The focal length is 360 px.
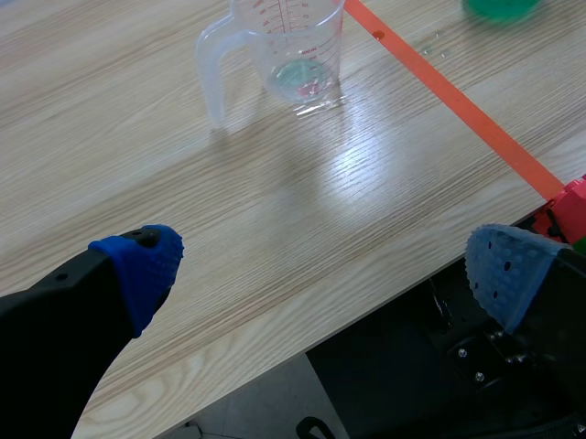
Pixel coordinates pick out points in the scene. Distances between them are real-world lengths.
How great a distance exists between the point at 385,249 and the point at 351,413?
264 mm

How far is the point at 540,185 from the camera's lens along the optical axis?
0.269 meters

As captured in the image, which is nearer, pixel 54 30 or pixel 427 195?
pixel 427 195

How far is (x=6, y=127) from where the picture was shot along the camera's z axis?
1.244 feet

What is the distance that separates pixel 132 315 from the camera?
0.088 meters

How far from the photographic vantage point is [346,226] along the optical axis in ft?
0.910

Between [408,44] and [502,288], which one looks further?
[408,44]

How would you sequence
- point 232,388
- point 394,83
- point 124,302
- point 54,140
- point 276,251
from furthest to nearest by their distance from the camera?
point 54,140 → point 394,83 → point 276,251 → point 232,388 → point 124,302

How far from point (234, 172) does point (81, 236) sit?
0.143 meters

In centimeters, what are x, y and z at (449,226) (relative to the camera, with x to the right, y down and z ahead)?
(11.3, 0.0, 26.6)

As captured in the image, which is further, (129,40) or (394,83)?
(129,40)

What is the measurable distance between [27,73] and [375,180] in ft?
1.375

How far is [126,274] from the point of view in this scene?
84 mm

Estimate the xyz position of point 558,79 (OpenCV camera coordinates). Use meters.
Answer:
(0.225, -0.127, 0.306)

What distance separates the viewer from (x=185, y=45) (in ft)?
1.290

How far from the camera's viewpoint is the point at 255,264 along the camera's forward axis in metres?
0.275

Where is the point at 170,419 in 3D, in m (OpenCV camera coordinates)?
(-0.084, 0.129, 0.239)

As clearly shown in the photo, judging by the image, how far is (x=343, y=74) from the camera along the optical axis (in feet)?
1.120

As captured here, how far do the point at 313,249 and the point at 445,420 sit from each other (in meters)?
0.283

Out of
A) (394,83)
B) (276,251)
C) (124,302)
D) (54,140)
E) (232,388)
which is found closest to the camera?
(124,302)

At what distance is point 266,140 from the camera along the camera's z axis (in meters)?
0.322

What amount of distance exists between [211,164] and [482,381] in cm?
37.3

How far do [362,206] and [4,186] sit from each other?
0.342m
